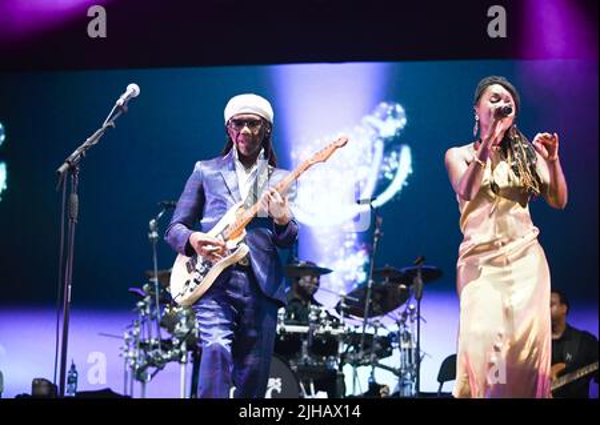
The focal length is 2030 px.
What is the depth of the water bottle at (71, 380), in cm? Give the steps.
Endpoints: (73, 361), (69, 396)
True span: about 26.4 cm
Span in the image = sqrt((73 - 69)^2 + (396 - 361)^2) = 35 px
Distance from the camera = focal length * true span / span in the image = 2030 * 26.4 / 35 = 1531.2 cm
